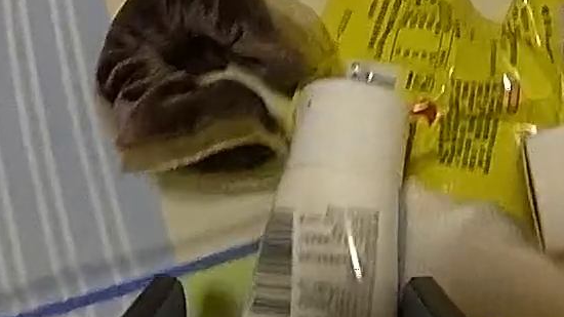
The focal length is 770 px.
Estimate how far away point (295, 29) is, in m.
0.187
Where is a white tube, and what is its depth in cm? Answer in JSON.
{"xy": [319, 278], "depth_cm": 16.6}
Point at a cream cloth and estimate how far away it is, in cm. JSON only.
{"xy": [524, 258], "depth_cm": 15.6}
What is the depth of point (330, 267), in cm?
16.5
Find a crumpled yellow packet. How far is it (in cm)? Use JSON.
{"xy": [462, 52], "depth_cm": 20.6}
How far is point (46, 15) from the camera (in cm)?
21.9
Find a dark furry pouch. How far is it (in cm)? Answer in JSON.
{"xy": [201, 88], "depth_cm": 17.2}
